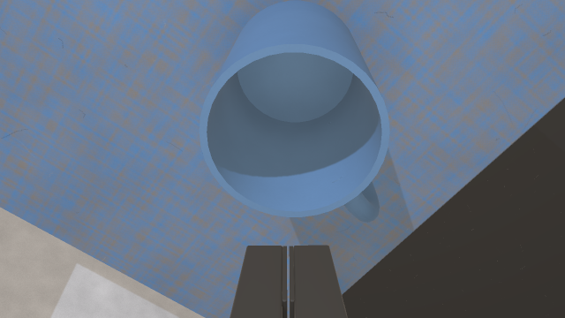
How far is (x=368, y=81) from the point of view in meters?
0.16

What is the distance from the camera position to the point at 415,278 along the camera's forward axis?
4.939ft

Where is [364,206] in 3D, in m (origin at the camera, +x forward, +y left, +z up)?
(0.205, -0.037, -0.022)

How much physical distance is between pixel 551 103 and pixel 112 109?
0.27 meters

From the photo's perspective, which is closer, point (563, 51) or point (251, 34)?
point (251, 34)

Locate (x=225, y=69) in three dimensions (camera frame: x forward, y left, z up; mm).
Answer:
(166, 21, 33)

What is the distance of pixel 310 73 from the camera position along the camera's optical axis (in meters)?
0.26

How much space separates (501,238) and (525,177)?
22.7 centimetres

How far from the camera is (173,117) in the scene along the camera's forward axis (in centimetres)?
28.1

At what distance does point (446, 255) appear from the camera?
145.6 centimetres

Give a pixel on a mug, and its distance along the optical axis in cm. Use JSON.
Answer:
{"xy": [296, 117], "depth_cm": 27.5}

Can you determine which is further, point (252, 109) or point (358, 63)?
point (252, 109)

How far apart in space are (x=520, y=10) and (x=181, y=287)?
0.30 m

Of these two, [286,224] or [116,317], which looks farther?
[116,317]

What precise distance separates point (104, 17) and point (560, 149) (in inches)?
53.13

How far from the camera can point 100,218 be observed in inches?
12.60

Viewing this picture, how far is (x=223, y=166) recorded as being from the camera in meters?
0.19

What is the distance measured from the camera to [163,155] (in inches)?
11.60
